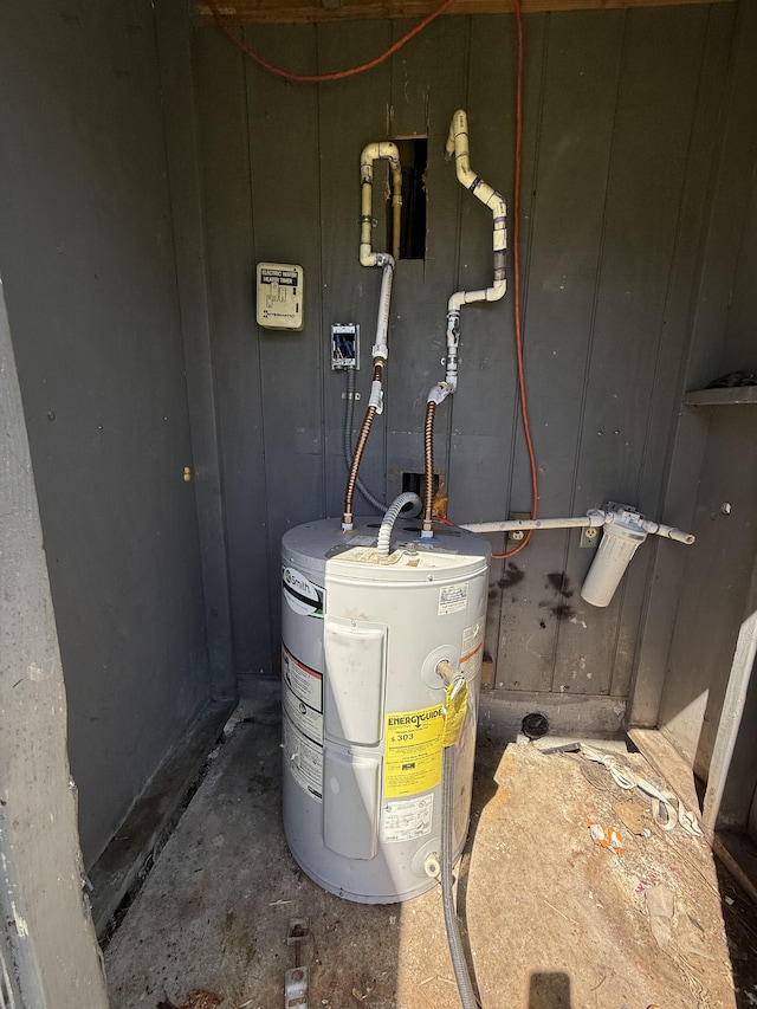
how far is the white pvc pipe seen at column 497, row 241 from the white filter canister seen at column 612, row 560 in real life
In metres, please. Answer in JSON.
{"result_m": 1.0}
I'm wondering how far the copper flexible connector seen at column 360, row 448 is from the point at column 620, row 266. In metres, please. Answer in JSON.
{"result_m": 0.9}
Is the white filter canister in excess of 0.7 meters from the lens? Answer in JSON.
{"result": true}
What's the distance from my viewpoint to the copper flexible connector seen at column 360, row 448? In metres, please. Answer in JSON.
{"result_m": 1.3}
